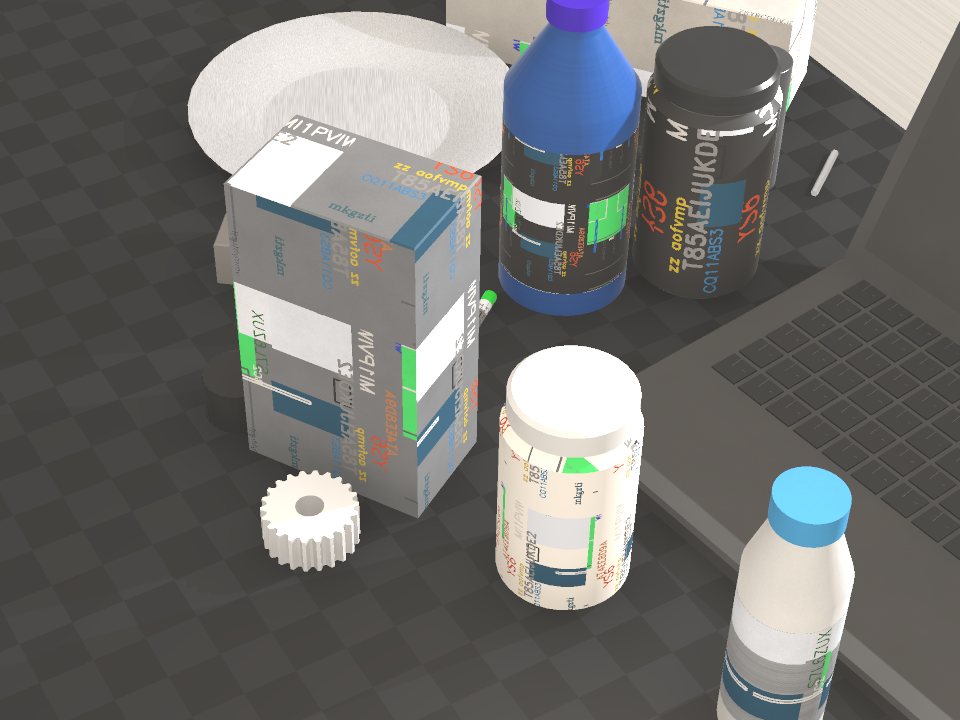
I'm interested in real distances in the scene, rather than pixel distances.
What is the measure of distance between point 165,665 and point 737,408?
0.304 meters

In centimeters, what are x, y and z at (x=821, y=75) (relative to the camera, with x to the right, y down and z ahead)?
(21.1, -17.6, 115.6)

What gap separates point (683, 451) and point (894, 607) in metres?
0.128

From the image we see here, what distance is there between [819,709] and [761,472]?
0.147 metres

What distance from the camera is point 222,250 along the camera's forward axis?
985 millimetres

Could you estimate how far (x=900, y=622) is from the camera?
2.694ft

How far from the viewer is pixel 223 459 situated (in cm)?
90.5

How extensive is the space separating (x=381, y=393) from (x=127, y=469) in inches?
5.75

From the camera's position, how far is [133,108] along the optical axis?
1.120 metres

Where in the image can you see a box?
(357,309)

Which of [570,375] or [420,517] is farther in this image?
[420,517]

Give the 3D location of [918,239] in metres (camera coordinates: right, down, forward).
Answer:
(0.228, -0.063, 0.975)

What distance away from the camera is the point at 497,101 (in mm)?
1106

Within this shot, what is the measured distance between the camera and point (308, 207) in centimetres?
78.8

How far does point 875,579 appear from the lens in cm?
83.9

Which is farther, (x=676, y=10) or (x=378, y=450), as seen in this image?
(x=676, y=10)

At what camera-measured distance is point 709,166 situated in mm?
932

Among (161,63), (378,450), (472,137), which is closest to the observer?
(378,450)
